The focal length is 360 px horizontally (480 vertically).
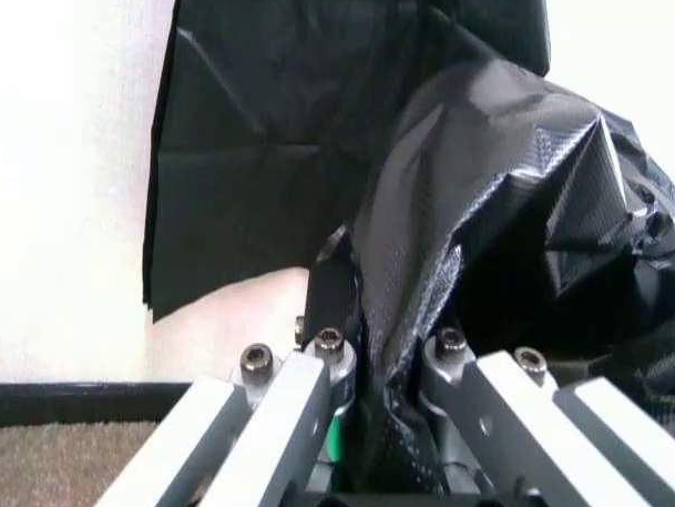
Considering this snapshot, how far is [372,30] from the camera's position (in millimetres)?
290

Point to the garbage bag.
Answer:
(505, 165)

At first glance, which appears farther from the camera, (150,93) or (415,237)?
(150,93)

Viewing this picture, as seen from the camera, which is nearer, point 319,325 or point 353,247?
point 319,325

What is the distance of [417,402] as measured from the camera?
97 millimetres

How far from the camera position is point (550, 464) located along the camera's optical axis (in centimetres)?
6.1

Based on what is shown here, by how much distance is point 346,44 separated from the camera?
0.941 feet

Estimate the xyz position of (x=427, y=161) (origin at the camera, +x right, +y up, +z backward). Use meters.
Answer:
(0.027, 0.020, -0.107)

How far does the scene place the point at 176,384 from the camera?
1.481ft

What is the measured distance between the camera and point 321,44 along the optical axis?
277 millimetres

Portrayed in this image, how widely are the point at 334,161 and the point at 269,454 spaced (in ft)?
0.950

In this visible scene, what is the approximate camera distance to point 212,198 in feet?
0.923

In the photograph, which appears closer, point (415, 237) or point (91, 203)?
point (415, 237)

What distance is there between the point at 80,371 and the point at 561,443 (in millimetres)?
464

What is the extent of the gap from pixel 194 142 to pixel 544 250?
0.717 feet

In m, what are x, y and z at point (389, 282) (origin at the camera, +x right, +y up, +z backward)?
(0.015, -0.006, -0.101)

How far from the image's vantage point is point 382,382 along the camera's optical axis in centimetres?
9.3
